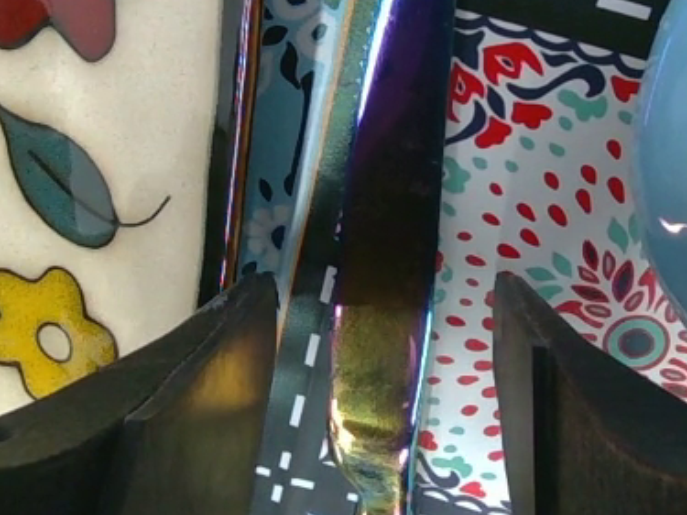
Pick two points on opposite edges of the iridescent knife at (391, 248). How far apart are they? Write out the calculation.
Physical size ≈ 1.7 cm
Edges: (343, 244), (436, 252)
Size in the image = sqrt((436 - 343)^2 + (252 - 244)^2) = 93 px
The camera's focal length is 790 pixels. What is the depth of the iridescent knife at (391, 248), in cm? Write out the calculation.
Distance = focal length * physical size / size in the image = 790 * 1.7 / 93 = 14.4 cm
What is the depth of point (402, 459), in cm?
16.6
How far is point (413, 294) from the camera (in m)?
0.15
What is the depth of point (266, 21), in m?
0.14
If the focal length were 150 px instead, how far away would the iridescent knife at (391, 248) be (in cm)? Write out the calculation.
Distance = focal length * physical size / size in the image = 150 * 1.7 / 93 = 2.7 cm
